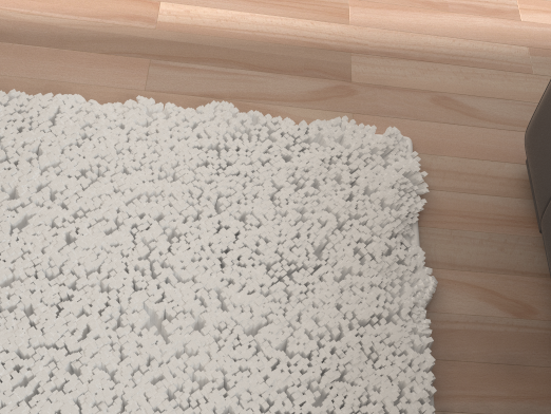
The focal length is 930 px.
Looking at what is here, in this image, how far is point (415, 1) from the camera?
2.10 metres

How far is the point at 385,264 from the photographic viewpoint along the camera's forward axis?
1646mm

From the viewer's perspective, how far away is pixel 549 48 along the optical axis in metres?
2.07

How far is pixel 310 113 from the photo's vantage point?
1.86 metres

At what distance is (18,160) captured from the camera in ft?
5.48

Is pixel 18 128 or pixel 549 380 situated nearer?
pixel 549 380

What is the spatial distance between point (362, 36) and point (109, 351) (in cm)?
88

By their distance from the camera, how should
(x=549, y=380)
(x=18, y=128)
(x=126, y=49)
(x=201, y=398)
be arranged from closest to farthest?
(x=201, y=398) < (x=549, y=380) < (x=18, y=128) < (x=126, y=49)

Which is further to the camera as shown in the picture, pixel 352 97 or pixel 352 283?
pixel 352 97

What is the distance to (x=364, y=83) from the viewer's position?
1927 mm

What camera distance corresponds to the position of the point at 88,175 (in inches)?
65.7

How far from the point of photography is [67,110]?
1.75 meters

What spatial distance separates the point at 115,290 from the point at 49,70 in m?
0.52

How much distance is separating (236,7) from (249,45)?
0.38 ft

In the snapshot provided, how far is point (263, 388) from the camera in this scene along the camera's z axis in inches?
58.9

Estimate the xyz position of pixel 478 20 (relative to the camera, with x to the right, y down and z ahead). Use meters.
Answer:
(0.47, -0.42, 2.09)

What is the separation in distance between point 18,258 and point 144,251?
0.64 ft

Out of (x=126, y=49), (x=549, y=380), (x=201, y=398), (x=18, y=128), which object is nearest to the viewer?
(x=201, y=398)

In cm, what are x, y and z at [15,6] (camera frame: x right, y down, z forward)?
(-54, -41, 192)

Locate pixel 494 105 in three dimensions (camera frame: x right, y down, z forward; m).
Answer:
(0.46, -0.21, 1.94)

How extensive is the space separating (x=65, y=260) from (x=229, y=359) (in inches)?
12.2

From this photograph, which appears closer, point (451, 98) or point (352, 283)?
point (352, 283)

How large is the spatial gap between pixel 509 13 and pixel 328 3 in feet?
1.43
